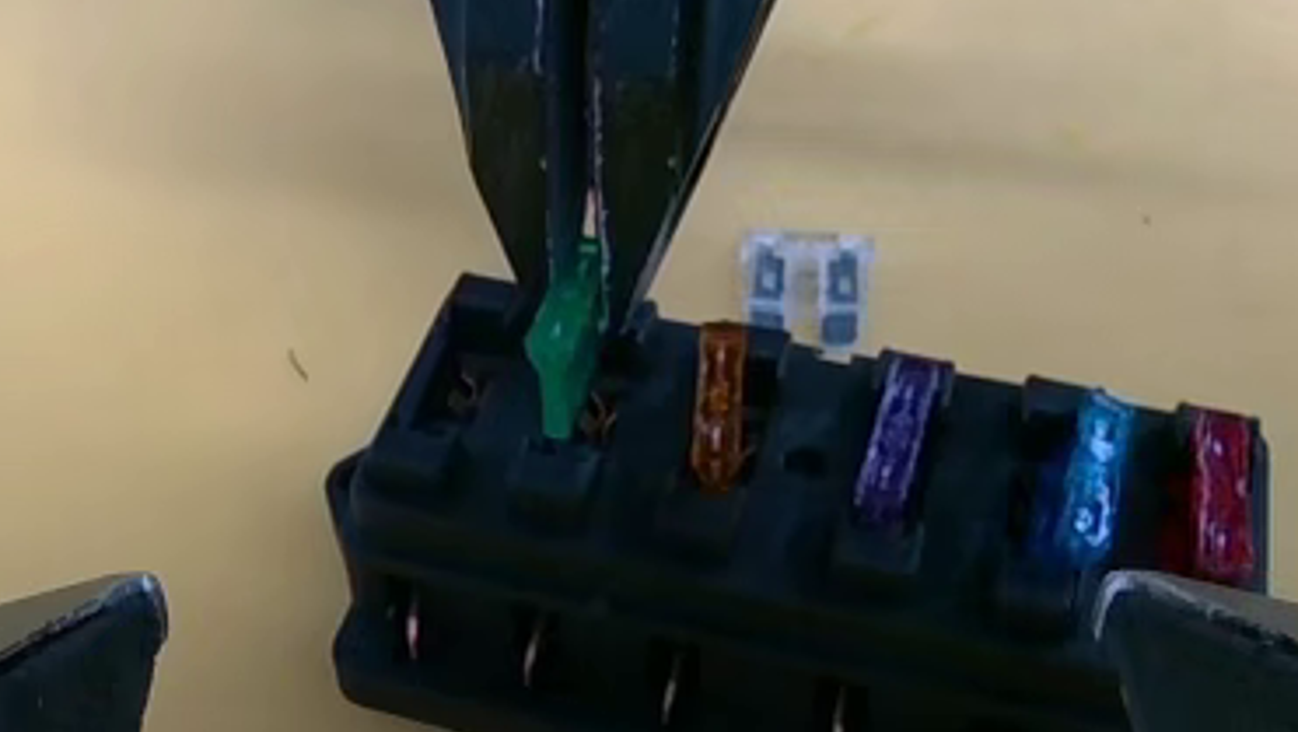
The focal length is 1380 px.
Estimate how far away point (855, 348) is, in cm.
18.4
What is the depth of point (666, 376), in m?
0.15
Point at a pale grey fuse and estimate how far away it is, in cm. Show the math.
Position in the image: (809, 288)
Opposite edges: (743, 294), (865, 294)
Span in the image = 865 - 743 = 122 px
Physical span ≈ 1.7 cm
Depth = focal length × physical span / span in the image = 1380 × 1.7 / 122 = 19.2 cm
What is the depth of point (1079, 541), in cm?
13.0
